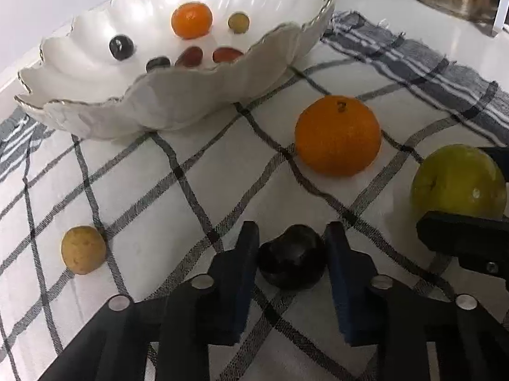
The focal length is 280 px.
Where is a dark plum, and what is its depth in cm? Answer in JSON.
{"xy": [292, 262], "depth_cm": 10.5}
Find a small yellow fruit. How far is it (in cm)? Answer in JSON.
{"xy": [82, 250], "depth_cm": 11.1}
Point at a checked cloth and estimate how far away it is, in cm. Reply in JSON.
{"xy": [148, 195], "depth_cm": 15.3}
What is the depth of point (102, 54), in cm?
24.5
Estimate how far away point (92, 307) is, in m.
0.106
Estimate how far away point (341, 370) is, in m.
0.091
